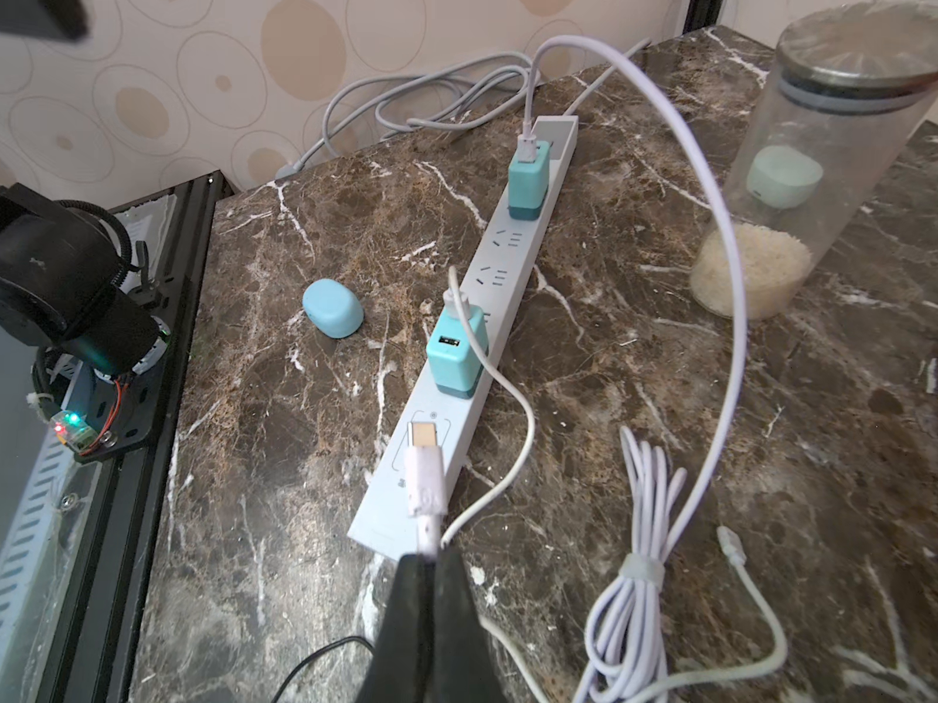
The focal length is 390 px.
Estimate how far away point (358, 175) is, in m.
0.497
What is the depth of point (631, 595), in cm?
19.4
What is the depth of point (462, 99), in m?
0.572
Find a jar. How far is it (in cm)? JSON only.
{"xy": [867, 60], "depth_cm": 16.8}
